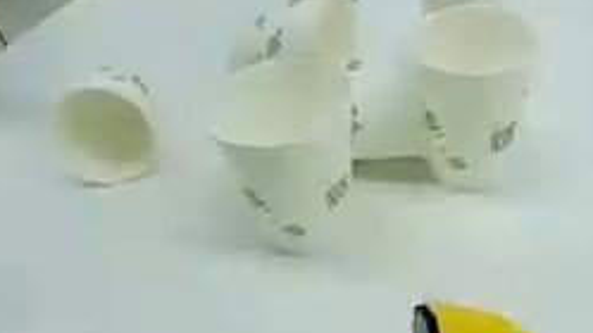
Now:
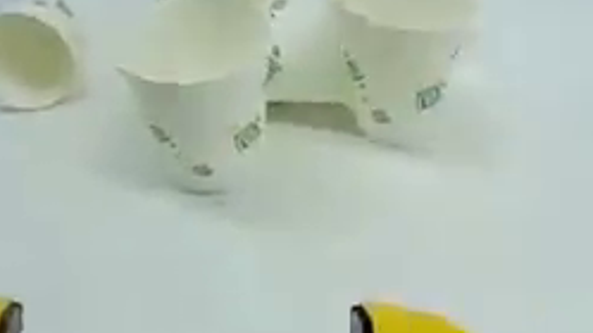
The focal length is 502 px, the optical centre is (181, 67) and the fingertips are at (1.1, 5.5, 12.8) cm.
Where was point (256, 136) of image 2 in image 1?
[344, 193]
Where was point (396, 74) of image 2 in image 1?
[471, 121]
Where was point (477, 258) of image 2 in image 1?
[561, 287]
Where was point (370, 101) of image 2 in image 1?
[447, 149]
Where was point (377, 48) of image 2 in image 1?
[452, 97]
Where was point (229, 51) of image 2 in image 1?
[314, 113]
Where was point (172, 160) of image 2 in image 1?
[267, 223]
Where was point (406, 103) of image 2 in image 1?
[482, 147]
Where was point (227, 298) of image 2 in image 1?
out of view
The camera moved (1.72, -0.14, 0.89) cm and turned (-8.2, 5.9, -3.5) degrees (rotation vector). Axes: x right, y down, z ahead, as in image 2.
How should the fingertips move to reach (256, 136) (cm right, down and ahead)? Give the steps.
Match in image 1: (344, 193)
Lens distortion: too large to triangulate
Depth ~ 23.9 cm
Right of the camera = (x - centre x) * depth / focal length = (256 - 181) * 23.9 / 502 = 3.6 cm
Down from the camera = (y - centre y) * depth / focal length = (136 - 67) * 23.9 / 502 = 3.3 cm
From the fingertips = (right, down, depth) - fingertips = (3.6, 3.3, 23.9) - (1.1, 5.5, 12.8) = (2.5, -2.2, 11.1) cm
Would the fingertips close on that exact spot? no
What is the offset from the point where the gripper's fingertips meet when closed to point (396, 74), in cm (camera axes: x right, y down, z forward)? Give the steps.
Match in image 1: (471, 121)
Lens distortion: too large to triangulate
Depth ~ 22.5 cm
Right of the camera ~ 10.3 cm
Down from the camera ~ 0.3 cm
From the fingertips = (right, down, depth) - fingertips = (10.3, 0.3, 22.5) - (1.1, 5.5, 12.8) = (9.2, -5.2, 9.7) cm
Would the fingertips close on that exact spot? no
